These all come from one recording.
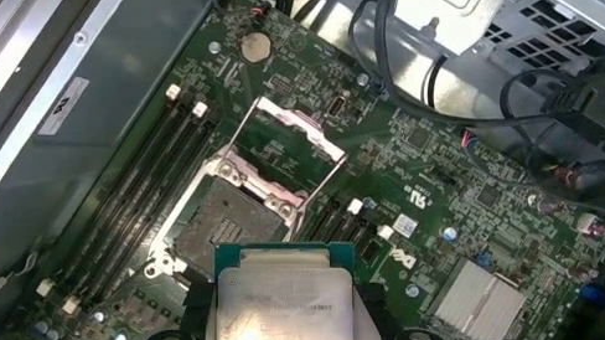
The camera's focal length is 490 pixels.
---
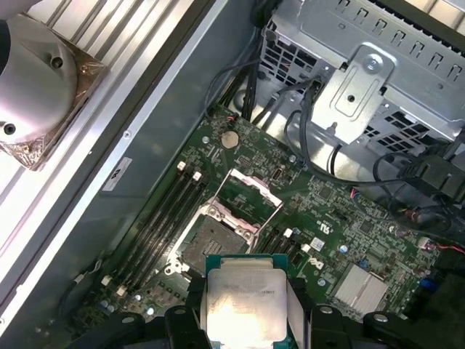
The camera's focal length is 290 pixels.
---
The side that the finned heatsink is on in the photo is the right.
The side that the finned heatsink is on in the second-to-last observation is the right.
